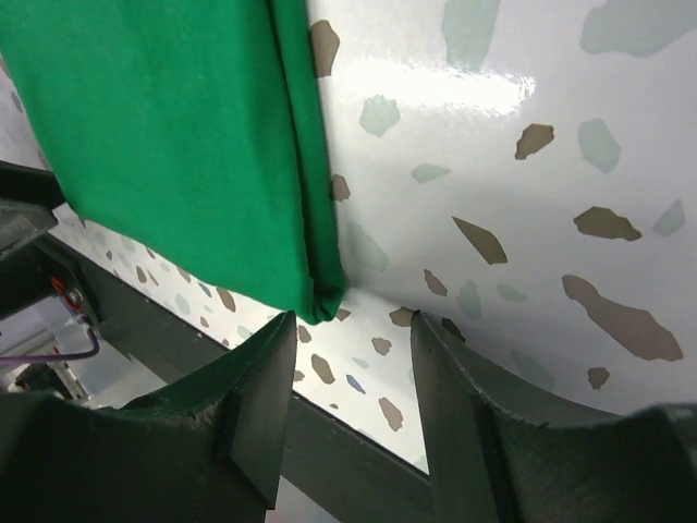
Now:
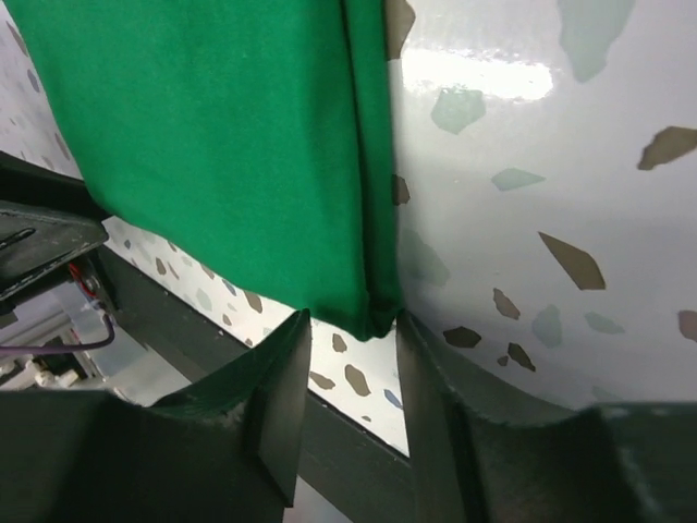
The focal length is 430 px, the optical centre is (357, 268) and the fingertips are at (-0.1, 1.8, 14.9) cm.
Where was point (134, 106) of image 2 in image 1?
[111, 122]
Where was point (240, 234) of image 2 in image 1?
[203, 233]
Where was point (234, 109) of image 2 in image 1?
[194, 123]
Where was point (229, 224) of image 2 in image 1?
[194, 225]
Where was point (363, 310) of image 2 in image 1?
[309, 295]
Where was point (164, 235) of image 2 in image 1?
[140, 239]
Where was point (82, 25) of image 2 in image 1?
[59, 48]
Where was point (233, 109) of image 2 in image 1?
[193, 123]
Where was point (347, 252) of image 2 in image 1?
[292, 244]
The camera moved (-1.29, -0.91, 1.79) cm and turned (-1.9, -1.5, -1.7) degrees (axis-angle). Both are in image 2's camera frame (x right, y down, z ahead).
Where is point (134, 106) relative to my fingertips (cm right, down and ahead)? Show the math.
Match in image 1: (111, 122)
Lens distortion: small
Corrected for the turn = (111, 122) rotated by (1.9, 1.5, 1.7) degrees = (127, 101)
Parallax in x = 127 - 134 = -7 px, too small to triangulate
Depth by eye ≈ 17.9 cm
Right of the camera = (x - centre x) * depth / focal length = (134 - 357) * 17.9 / 430 = -9.3 cm
Down from the camera = (y - centre y) * depth / focal length = (106 - 268) * 17.9 / 430 = -6.7 cm
Offset = (right, down, depth) - fingertips = (-9.3, -6.7, 17.9) - (-0.1, 1.8, 14.9) = (-9.2, -8.5, 3.0) cm
Between the fingers? no
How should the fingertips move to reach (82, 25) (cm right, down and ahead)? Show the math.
Match in image 1: (59, 48)
Lens distortion: small
Corrected for the turn = (59, 48) rotated by (1.9, 1.5, 1.7) degrees = (77, 25)
Parallax in x = 77 - 82 = -5 px, too small to triangulate
Depth by eye ≈ 17.2 cm
Right of the camera ≈ -11.2 cm
Down from the camera ≈ -9.9 cm
Offset = (right, down, depth) - fingertips = (-11.2, -9.9, 17.2) - (-0.1, 1.8, 14.9) = (-11.1, -11.7, 2.3) cm
Between the fingers? no
